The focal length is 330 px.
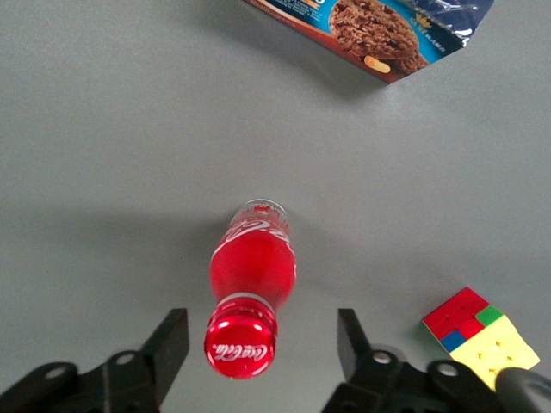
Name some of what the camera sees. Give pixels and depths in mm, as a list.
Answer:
- colour cube [473,336]: 269 mm
- coke bottle [252,267]: 162 mm

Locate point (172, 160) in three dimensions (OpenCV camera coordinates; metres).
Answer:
(-0.094, -0.041, 0.291)

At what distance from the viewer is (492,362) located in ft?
0.892

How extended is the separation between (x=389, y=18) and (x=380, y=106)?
0.101 meters

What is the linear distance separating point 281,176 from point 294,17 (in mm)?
127

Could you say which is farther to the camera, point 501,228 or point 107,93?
point 501,228

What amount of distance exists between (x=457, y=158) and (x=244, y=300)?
0.826ft

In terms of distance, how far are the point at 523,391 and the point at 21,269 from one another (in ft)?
1.302

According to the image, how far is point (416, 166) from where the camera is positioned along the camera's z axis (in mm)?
297

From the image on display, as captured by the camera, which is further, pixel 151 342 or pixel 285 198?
pixel 285 198

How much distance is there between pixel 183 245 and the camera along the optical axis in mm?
307

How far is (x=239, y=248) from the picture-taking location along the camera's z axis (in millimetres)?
177

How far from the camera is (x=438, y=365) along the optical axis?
0.315ft

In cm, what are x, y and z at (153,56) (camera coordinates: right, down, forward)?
(-10.5, -12.6, 27.5)

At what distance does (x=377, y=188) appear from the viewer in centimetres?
30.0

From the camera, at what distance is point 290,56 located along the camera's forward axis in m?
0.277

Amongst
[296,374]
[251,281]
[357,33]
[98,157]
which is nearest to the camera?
[251,281]

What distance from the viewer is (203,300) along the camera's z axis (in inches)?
12.50
